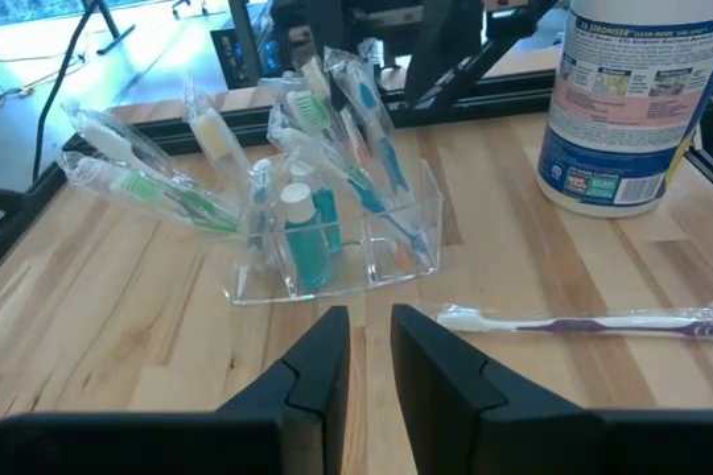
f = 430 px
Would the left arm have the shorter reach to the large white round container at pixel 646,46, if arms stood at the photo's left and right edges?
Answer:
No.
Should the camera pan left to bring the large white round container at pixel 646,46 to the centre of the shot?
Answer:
No.
